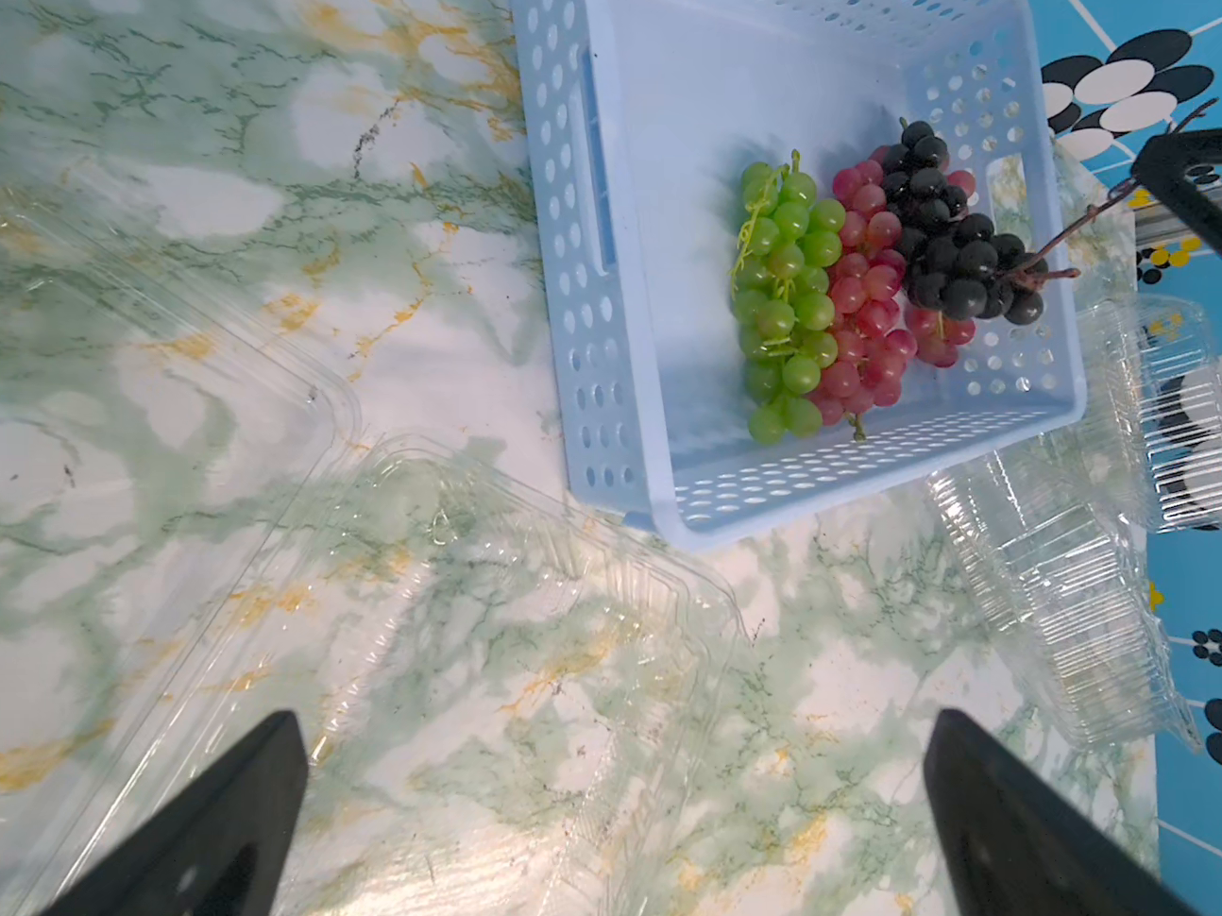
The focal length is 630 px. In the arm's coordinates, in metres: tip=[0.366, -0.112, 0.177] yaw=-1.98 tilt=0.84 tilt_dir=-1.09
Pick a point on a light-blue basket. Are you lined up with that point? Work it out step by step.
Light-blue basket: at (739, 20)
Where the gripper would land if lowered vertically: (340, 597)
Error right in the picture ≈ 0.199 m
Error up in the picture ≈ 0.285 m
Picture right, in the arm's axes = (cos(yaw), sin(yaw)) = (cos(-1.98), sin(-1.98)) = (-0.398, -0.917)
Picture up, in the arm's axes = (-sin(yaw), cos(yaw)) = (0.917, -0.398)
Move = error right · picture right + error up · picture up = 0.199 · (-0.398, -0.917) + 0.285 · (0.917, -0.398) = (0.182, -0.296) m
New position = tip + move = (0.366, -0.112) + (0.182, -0.296) = (0.548, -0.408) m
Distance to move = √(0.182² + (-0.296)²) = 0.347 m
Lined up (within 0.02 m)? 0.347 ≥ 0.02, so no
